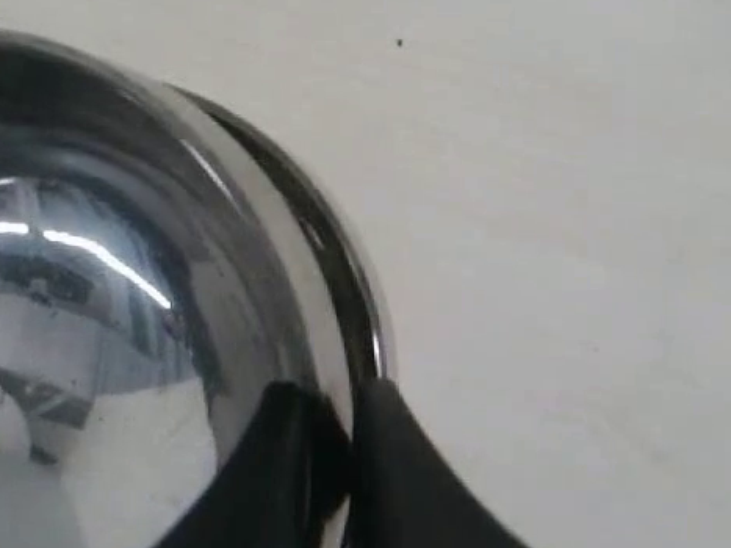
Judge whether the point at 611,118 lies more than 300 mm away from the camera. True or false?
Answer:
false
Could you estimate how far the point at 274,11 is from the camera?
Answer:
219 mm
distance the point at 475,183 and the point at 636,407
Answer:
70 mm
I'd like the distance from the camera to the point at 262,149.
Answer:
218 mm
